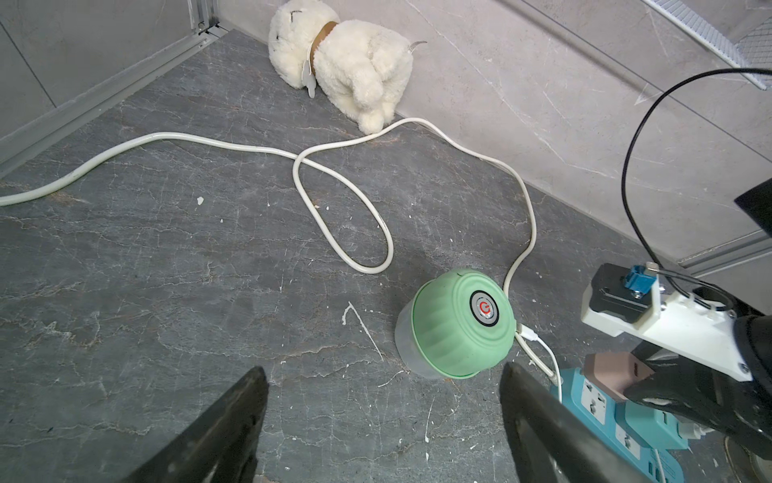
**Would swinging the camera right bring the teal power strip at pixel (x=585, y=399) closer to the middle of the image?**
Yes.

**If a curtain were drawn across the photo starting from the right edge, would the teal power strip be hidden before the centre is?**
Yes.

